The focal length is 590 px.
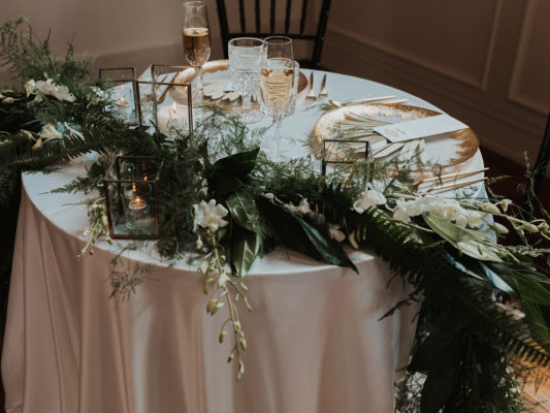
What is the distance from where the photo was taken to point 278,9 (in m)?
4.00

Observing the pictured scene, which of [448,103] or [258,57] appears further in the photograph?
[448,103]

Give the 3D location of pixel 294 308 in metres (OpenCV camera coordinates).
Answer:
(0.03, 0.18, 1.04)

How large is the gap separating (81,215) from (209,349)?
1.18ft

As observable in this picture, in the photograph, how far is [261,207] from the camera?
108cm

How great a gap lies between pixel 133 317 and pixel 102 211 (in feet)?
0.67

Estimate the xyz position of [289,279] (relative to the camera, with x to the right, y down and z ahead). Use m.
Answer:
(0.02, 0.13, 1.01)

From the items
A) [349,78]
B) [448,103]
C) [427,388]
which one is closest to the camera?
[427,388]

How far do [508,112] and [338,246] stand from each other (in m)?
2.25

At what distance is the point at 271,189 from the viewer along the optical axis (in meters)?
1.12

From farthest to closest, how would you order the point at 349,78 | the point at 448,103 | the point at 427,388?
1. the point at 448,103
2. the point at 349,78
3. the point at 427,388

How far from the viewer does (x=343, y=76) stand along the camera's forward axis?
187cm

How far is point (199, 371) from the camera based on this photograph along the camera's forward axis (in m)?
1.08

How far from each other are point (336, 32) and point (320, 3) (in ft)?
0.79

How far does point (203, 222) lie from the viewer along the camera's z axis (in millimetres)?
1009

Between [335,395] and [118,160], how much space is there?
2.03 ft

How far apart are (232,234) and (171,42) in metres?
3.00

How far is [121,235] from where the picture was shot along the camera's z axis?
107cm

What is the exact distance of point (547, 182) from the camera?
2820 mm

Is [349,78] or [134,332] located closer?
[134,332]

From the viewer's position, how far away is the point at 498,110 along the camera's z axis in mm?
3006

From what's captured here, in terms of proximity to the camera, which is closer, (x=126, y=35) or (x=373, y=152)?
(x=373, y=152)

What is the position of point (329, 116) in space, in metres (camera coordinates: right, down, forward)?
(0.14, -0.23, 1.50)
